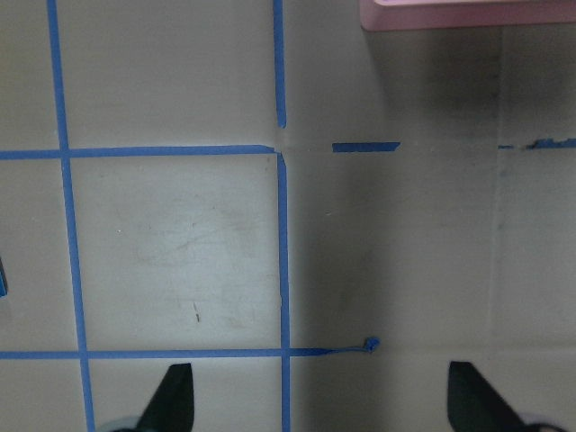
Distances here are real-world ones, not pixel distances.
spatial distance pixel [189, 44] to pixel [496, 80] - 33 centimeters.
distance from camera to pixel [496, 80] - 45 centimeters.
straight-line distance pixel [361, 359] to pixel [1, 123] - 49 centimeters.
distance between pixel [190, 16] and pixel [561, 106] - 41 centimeters.
sensor-to-pixel [190, 16] distance - 44 centimeters.
pixel [561, 106] observed depth - 45 centimeters.
